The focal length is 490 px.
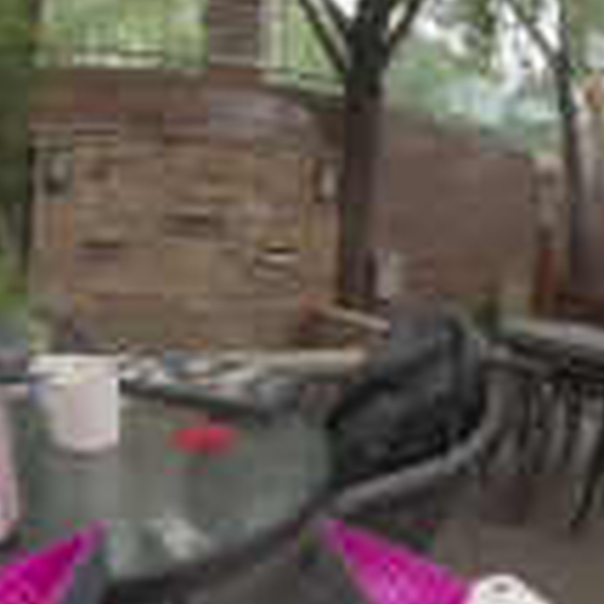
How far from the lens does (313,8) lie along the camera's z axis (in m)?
3.819

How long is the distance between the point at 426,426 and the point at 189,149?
3395mm

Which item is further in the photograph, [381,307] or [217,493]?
[381,307]

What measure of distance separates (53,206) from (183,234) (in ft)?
3.389

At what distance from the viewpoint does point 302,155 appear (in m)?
4.081

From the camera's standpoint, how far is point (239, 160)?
152.39 inches

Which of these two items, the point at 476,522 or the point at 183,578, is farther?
the point at 476,522

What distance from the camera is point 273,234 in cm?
403.8

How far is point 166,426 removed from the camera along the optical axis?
2.313ft

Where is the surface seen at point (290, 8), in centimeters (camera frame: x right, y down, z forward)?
(1.6, -263.8, 387.2)

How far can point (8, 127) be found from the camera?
8.974 feet

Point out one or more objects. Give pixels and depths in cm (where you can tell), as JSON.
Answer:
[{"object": "round glass-topped patio table", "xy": [200, 476]}, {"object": "white cup", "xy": [81, 403], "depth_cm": 56.9}, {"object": "brick wall", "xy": [189, 206], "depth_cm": 374.1}, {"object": "dark bag", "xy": [414, 397], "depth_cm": 81.3}]

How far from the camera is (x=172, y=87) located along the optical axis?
3.580 metres

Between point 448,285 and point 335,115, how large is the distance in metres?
1.861

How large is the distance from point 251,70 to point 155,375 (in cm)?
361.1

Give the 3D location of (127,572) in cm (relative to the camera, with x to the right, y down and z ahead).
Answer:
(-14.4, 23.5, 36.1)

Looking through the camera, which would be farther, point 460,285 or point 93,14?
point 460,285

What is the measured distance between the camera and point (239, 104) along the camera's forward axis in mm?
3832
